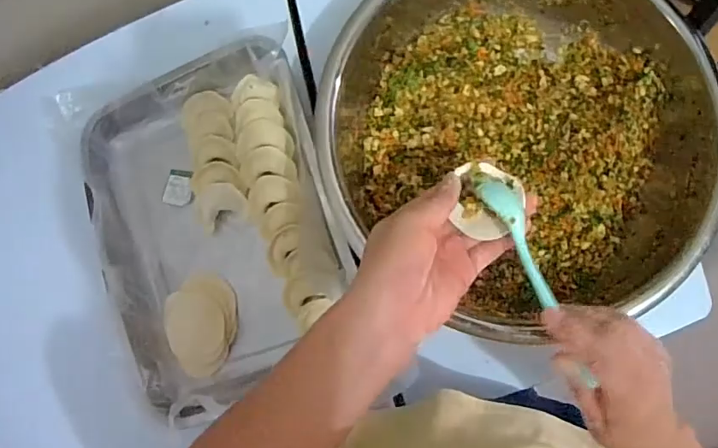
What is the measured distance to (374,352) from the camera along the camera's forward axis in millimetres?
316

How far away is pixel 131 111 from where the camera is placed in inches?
21.28

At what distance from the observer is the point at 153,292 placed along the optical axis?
537 mm

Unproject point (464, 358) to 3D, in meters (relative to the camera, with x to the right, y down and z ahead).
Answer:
(0.096, 0.128, 0.479)

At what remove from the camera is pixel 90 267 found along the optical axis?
512 millimetres

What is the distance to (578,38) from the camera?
477mm

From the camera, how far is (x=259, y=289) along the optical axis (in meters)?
0.520

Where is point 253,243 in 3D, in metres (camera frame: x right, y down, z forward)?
(-0.107, 0.020, 0.529)

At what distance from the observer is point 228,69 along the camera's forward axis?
0.532m

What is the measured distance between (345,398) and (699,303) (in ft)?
1.227

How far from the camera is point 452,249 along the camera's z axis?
14.16 inches

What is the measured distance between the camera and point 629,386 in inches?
10.82

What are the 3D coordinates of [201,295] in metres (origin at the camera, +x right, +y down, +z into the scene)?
(-0.165, 0.076, 0.531)

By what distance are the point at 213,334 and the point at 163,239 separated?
4.74 inches
